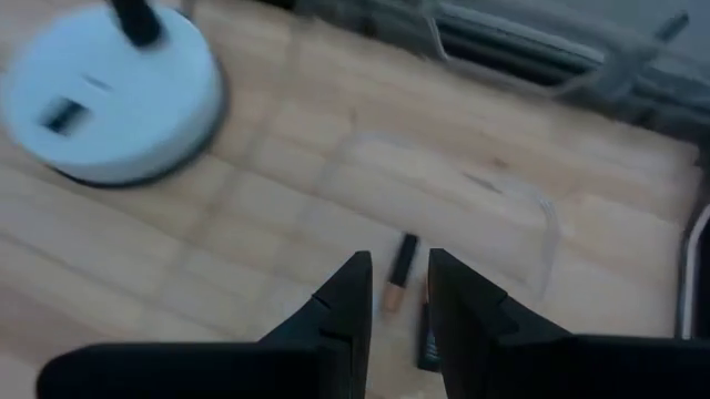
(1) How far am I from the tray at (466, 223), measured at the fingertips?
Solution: 121 mm
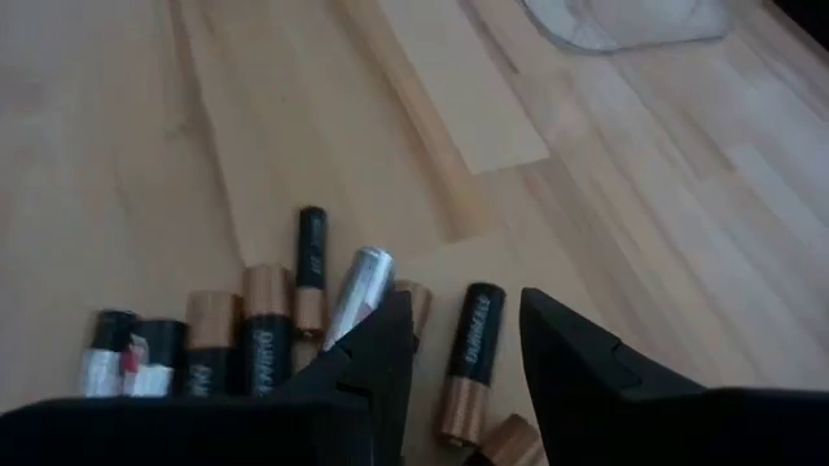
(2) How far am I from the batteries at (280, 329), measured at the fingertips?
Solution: 51 mm
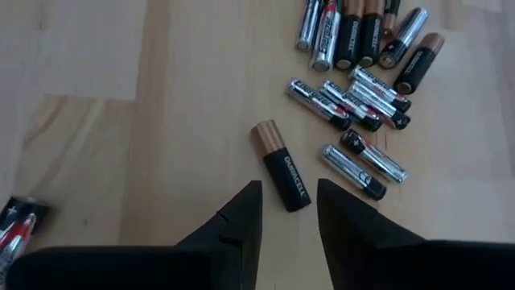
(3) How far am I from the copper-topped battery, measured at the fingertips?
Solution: 28 mm
